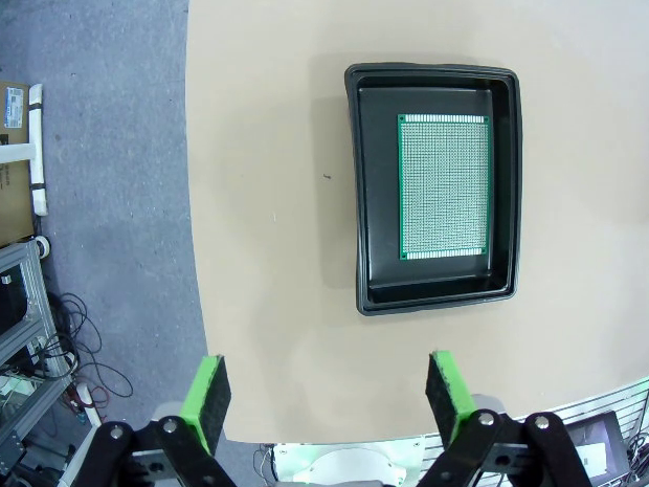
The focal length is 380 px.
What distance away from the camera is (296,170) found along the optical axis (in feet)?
0.959

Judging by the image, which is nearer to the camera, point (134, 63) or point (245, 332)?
point (245, 332)

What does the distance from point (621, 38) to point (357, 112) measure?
316 millimetres

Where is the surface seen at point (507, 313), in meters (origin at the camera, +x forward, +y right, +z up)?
(0.333, 0.178, -0.068)

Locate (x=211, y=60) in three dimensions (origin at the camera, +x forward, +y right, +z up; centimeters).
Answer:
(26.6, -8.9, 14.5)

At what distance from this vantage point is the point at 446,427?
105mm

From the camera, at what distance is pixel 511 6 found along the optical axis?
0.848 ft

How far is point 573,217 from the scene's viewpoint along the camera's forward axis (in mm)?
311

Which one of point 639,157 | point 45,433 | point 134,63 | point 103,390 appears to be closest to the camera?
point 639,157

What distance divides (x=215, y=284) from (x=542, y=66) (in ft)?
1.155

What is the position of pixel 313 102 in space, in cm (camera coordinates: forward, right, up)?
(27.9, -0.9, 11.0)

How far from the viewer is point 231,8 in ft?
0.837

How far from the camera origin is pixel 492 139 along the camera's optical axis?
0.288 metres

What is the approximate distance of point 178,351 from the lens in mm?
1285

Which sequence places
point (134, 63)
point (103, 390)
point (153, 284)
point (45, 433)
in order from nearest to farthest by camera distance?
point (134, 63) → point (153, 284) → point (103, 390) → point (45, 433)

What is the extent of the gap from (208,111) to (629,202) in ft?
1.396

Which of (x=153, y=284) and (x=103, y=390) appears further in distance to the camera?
(x=103, y=390)

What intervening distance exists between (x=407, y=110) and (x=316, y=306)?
18.0 centimetres

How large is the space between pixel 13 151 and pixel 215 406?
133.7 centimetres

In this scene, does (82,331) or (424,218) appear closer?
(424,218)

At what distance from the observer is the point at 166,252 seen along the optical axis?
1.189m

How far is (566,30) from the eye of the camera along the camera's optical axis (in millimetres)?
263

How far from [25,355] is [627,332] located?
5.414ft
